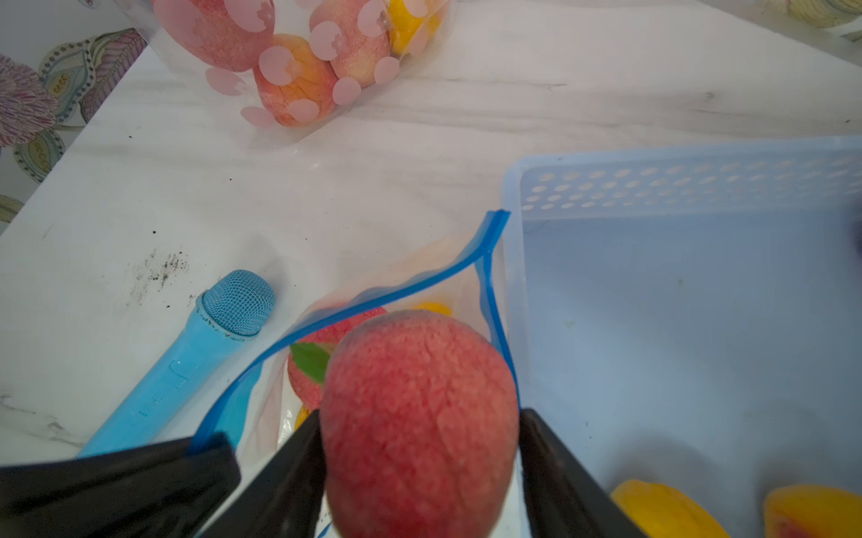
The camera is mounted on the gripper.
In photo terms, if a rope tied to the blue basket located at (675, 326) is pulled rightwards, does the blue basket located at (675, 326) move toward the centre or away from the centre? away from the centre
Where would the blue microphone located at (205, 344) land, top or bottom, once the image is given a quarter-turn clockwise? top
